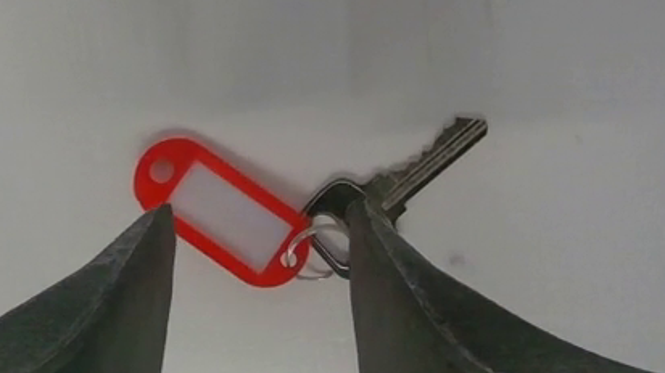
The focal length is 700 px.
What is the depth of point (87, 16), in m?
0.176
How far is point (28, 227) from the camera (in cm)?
18.9
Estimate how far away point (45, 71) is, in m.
0.180
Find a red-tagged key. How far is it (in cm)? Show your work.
Location: (234, 221)
Edges: (141, 156), (300, 266)
Apparent span = √((300 - 141)² + (266 - 156)²) = 193 px
True span ≈ 5.1 cm
Depth = focal length · true span / apparent span = 700 · 5.1 / 193 = 18.5 cm
